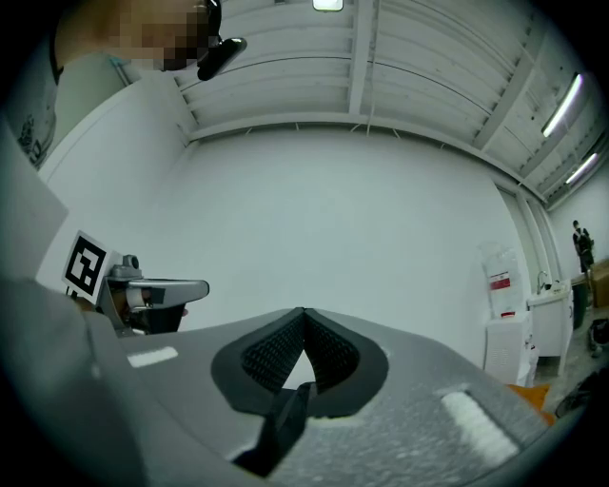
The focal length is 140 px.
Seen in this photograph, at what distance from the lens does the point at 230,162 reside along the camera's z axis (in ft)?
3.711

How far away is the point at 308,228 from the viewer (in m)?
0.815

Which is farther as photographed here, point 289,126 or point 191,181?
point 289,126

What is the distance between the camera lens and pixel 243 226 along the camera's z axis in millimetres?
845

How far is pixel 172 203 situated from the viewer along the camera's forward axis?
100.2cm

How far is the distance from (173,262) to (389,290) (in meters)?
1.327

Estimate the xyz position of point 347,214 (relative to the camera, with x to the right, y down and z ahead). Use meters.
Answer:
(0.258, -0.159, 0.836)

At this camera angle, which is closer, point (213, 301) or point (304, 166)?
point (213, 301)

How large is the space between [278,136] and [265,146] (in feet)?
0.628

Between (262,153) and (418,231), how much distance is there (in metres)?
1.350

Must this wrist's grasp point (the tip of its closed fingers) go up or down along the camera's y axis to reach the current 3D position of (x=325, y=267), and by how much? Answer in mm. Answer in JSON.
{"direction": "down", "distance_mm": 83}

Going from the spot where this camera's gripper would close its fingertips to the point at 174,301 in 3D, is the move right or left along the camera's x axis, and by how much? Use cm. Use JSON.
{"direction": "left", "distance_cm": 15.1}

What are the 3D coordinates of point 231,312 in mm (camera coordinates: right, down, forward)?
(-372, 365, 648)

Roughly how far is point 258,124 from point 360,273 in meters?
1.603

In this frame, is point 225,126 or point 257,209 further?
point 225,126

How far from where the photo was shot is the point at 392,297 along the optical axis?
636 millimetres

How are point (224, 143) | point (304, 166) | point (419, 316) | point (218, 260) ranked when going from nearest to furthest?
point (419, 316), point (218, 260), point (304, 166), point (224, 143)

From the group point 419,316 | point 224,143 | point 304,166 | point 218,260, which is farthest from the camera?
point 224,143

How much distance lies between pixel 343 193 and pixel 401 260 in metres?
0.539

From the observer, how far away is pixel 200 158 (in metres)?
1.241

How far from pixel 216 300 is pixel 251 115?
5.440ft

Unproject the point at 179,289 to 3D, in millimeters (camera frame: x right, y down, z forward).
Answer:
(-153, 59, 139)

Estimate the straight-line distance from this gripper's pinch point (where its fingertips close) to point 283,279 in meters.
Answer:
0.627

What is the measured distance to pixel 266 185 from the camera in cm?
96.7

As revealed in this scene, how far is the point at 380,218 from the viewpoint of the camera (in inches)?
32.02

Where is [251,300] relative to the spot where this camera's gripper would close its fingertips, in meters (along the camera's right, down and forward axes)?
(-0.259, 0.244, 0.566)

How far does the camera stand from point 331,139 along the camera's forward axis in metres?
1.168
